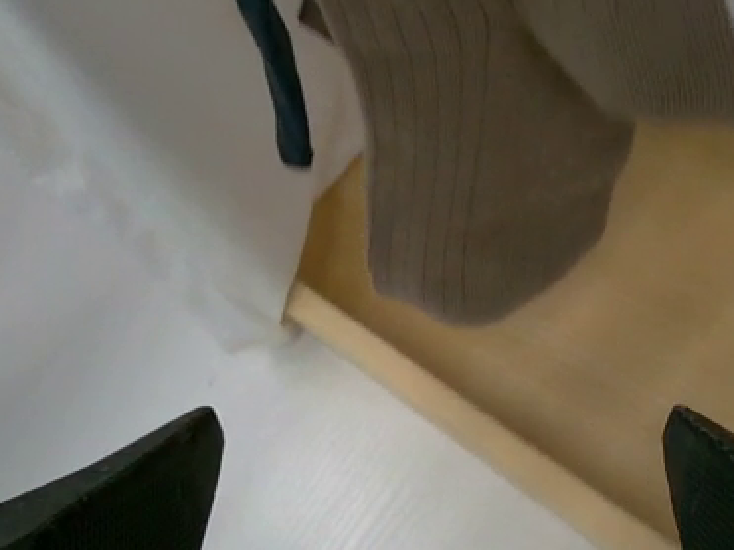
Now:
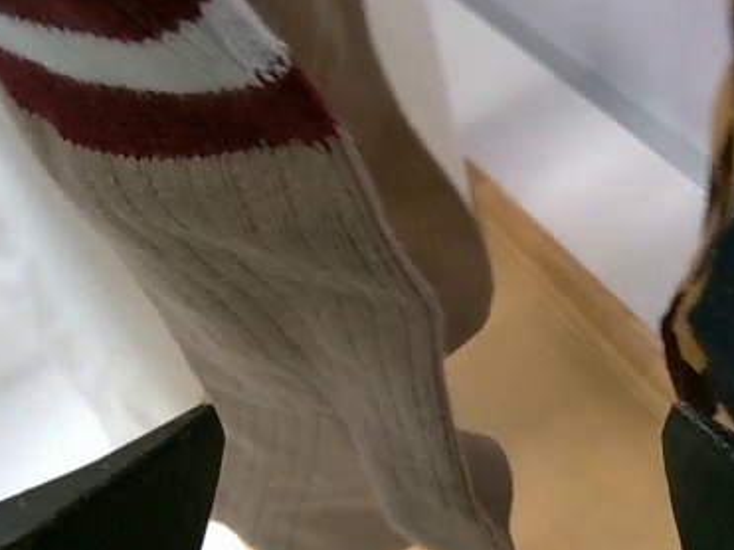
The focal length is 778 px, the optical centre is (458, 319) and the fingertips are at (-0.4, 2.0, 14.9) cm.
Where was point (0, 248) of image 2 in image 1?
[57, 153]
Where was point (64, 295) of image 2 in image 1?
[131, 188]
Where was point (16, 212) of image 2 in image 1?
[63, 103]
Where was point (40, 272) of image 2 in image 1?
[101, 167]
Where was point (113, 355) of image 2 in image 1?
[199, 237]
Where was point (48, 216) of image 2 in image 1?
[91, 96]
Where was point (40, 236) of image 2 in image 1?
[91, 120]
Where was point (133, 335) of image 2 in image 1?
[211, 212]
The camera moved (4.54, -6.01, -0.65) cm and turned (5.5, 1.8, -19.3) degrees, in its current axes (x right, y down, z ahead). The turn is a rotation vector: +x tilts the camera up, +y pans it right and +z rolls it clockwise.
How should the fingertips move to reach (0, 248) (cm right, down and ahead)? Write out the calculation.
Match in image 1: (57, 153)
Lens distortion: small
Without the rotation = (57, 153) rotated by (-5.5, -1.8, 19.3) degrees = (101, 101)
Disparity in y = 101 − 248 = -147 px
Pixels from centre = 101 − 319 = -218 px
Depth = (focal length × move down − pixels from centre × move ahead) ÷ disparity = (778 × (-6.01) − (-218) × (-0.65)) ÷ (-147) = (-4675.78 − 141.7) ÷ (-147) = -4817.48 ÷ (-147) = 32.8 cm
Right of the camera ≈ -19.5 cm
Down from the camera ≈ -3.0 cm
From the fingertips = (right, down, depth) − fingertips = (-19.5, -3.0, 32.8) − (-0.4, 2.0, 14.9) = (-19.1, -5.0, 17.9) cm
Between the fingers? no
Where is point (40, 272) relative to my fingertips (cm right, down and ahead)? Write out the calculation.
Match in image 1: (101, 167)
Lens distortion: small
Without the rotation = (101, 167) rotated by (-5.5, -1.8, 19.3) degrees = (137, 128)
Disparity in y = 128 − 272 = -144 px
Pixels from centre = 128 − 319 = -191 px
Depth = (focal length × move down − pixels from centre × move ahead) ÷ disparity = (778 × (-6.01) − (-191) × (-0.65)) ÷ (-144) = (-4675.78 − 124.15) ÷ (-144) = -4799.93 ÷ (-144) = 33.3 cm
Right of the camera ≈ -18.1 cm
Down from the camera ≈ -2.0 cm
From the fingertips = (right, down, depth) − fingertips = (-18.1, -2.0, 33.3) − (-0.4, 2.0, 14.9) = (-17.7, -4.0, 18.4) cm
Between the fingers? no
